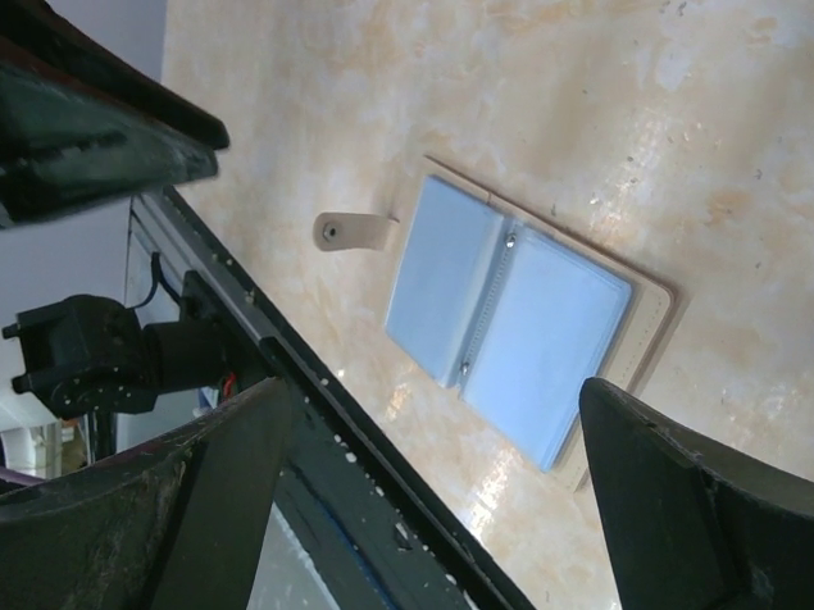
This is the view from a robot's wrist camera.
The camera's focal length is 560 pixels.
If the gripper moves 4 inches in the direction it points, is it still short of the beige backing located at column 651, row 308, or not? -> No.
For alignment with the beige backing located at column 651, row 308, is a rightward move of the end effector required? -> Yes.
